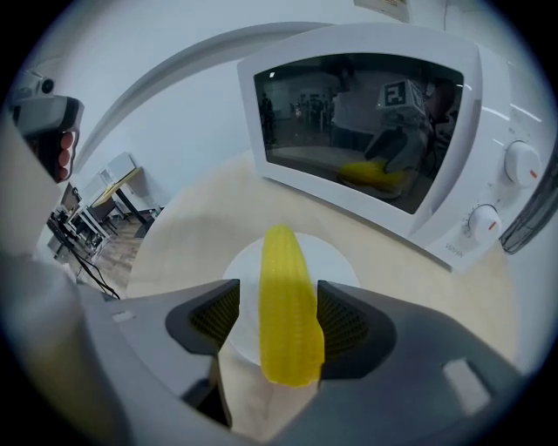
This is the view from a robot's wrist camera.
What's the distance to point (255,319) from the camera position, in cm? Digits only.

11.1

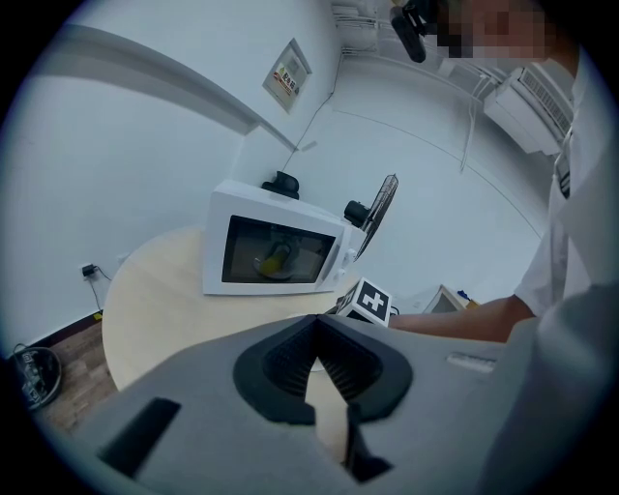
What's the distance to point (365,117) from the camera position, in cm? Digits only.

128.7

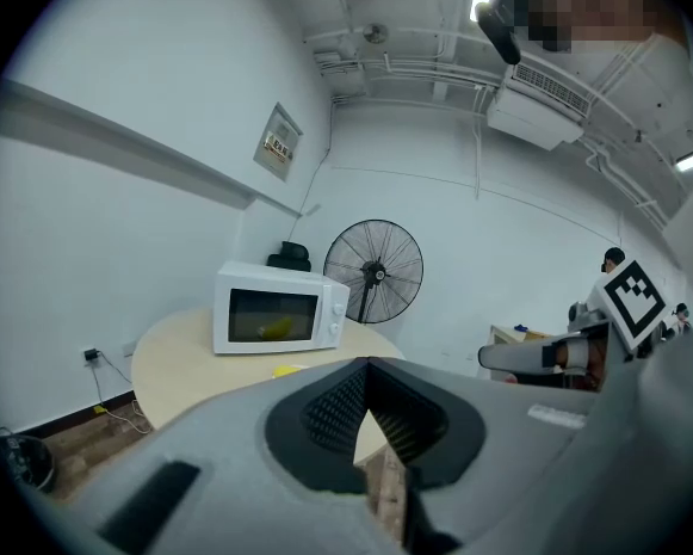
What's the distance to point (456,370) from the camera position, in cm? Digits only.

162.5

